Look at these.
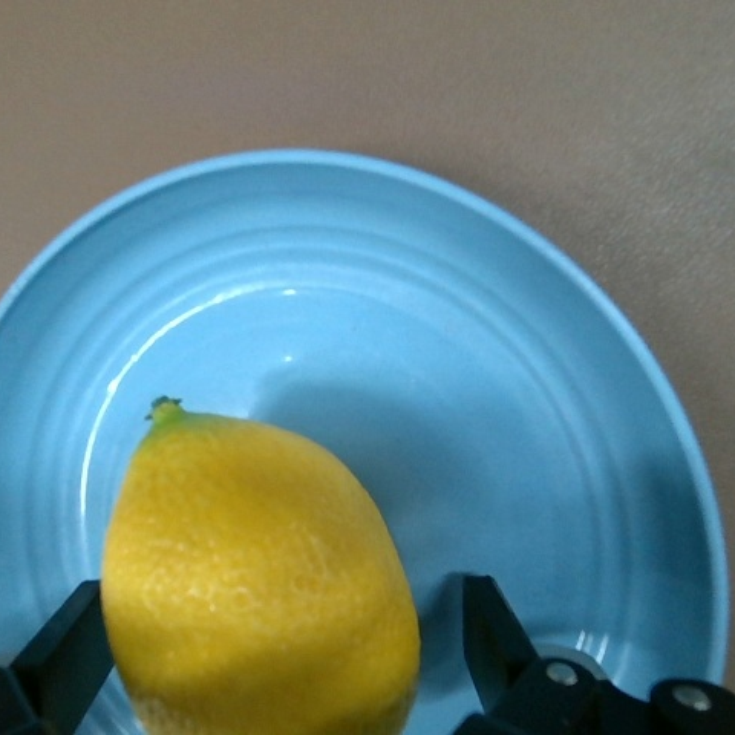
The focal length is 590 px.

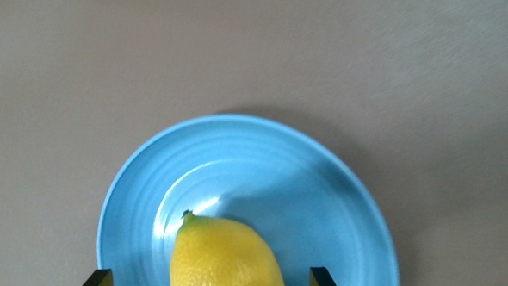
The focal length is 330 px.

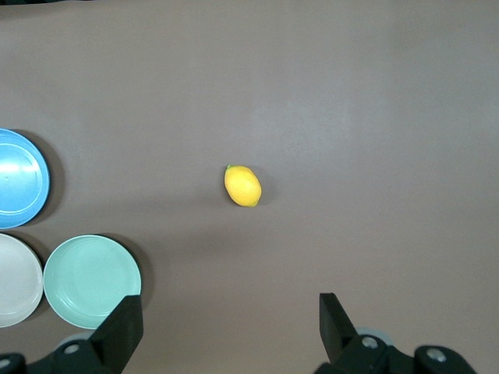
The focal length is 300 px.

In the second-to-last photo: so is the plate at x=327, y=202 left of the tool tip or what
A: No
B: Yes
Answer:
A
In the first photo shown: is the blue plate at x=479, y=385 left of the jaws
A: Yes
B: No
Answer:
B
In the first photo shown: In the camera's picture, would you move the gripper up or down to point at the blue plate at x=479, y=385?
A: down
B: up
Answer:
B
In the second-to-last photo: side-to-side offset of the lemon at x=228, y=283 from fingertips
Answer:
0.8 cm right
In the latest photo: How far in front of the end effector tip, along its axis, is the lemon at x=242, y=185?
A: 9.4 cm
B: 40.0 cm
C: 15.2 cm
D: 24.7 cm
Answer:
B
